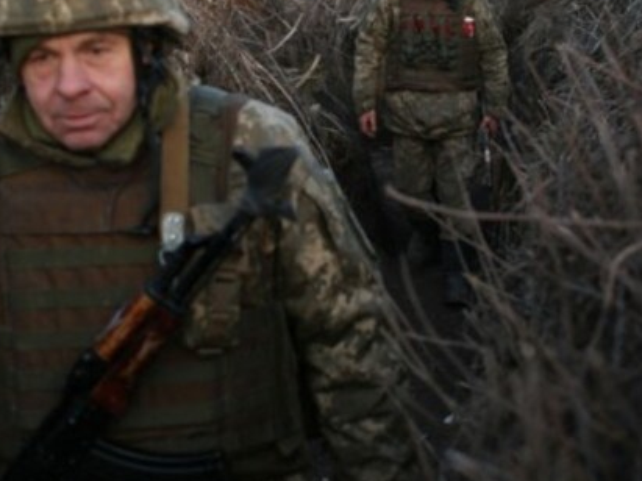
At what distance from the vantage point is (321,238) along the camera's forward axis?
8.62 feet

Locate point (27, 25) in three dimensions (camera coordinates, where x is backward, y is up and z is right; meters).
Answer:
(-2.48, 0.40, -0.55)

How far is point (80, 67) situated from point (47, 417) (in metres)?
0.67

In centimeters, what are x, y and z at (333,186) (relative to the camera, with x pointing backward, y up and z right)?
(-269, 11, 2)

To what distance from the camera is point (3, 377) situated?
261 cm

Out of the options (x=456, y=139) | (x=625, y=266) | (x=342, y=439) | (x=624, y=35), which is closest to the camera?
(x=625, y=266)

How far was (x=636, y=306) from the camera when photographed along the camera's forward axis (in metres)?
2.23

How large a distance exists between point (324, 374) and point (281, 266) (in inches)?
9.2

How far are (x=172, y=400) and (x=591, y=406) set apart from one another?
3.02ft

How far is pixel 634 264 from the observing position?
221cm

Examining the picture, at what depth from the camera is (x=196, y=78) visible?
663 centimetres

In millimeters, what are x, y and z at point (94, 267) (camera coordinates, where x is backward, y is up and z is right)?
(-2570, -53, -433)

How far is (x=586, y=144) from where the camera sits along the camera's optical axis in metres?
3.17

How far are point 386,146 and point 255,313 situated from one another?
6716 mm

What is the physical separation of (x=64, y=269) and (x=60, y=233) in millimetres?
69

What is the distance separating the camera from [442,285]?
25.8 feet

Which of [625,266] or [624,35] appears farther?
[624,35]

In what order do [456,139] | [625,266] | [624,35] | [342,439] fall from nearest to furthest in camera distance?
1. [625,266]
2. [342,439]
3. [624,35]
4. [456,139]

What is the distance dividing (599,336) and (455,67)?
18.3 ft

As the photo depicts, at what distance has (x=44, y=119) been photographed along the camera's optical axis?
253cm

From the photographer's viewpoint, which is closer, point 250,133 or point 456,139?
point 250,133

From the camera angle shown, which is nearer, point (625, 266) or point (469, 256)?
point (625, 266)

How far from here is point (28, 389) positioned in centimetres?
260
